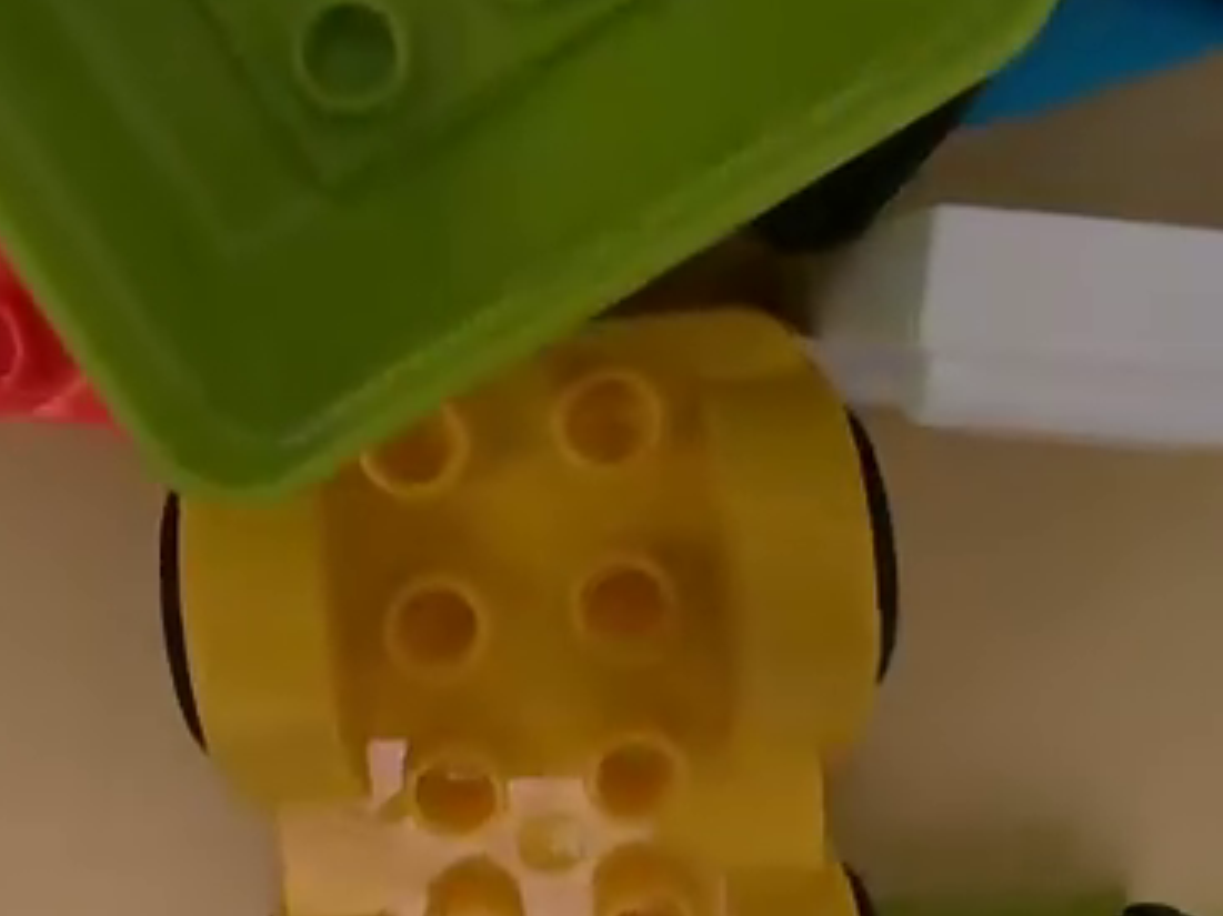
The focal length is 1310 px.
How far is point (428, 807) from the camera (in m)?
0.116
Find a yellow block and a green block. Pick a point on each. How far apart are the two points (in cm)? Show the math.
Yellow block: at (534, 677), depth ≈ 11.2 cm
Green block: at (341, 38), depth ≈ 10.1 cm
Difference across the image ≈ 5.3 cm
Depth difference = 11.2 - 10.1 = 1.1 cm
Distance = √(difference across the image² + depth difference²) = √(5.3² + 1.1²) = 5.4 cm
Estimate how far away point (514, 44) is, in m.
0.100
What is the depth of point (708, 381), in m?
0.109
